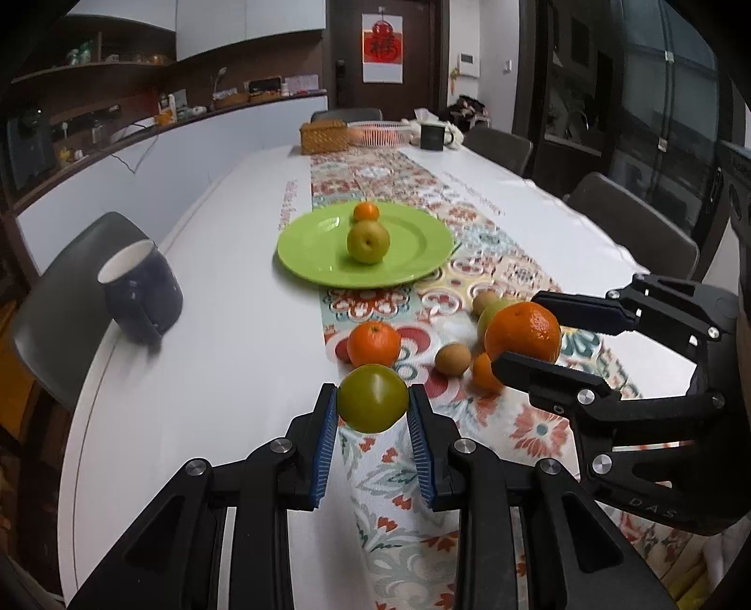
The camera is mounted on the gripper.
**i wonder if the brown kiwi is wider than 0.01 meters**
Yes.

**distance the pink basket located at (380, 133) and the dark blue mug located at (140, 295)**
0.920 meters.

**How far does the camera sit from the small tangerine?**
0.384 meters.

